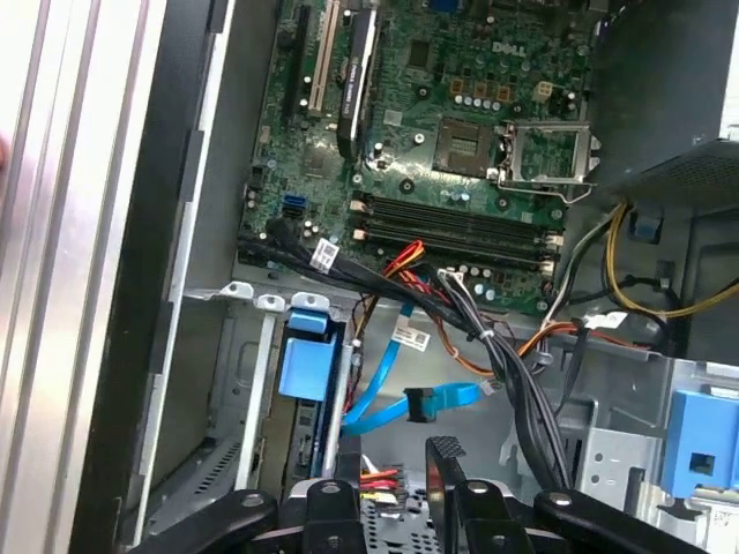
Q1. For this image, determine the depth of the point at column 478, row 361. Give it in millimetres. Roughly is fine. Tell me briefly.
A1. It's about 363 millimeters away.

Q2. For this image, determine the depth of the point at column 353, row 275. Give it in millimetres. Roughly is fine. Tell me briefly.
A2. It's about 280 millimeters away.

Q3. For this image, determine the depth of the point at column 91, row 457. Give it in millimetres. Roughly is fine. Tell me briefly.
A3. It's about 192 millimeters away.

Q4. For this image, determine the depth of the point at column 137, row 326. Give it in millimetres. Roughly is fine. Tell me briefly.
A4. It's about 194 millimeters away.

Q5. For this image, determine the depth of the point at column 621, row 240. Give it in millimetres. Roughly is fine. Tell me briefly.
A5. It's about 367 millimeters away.

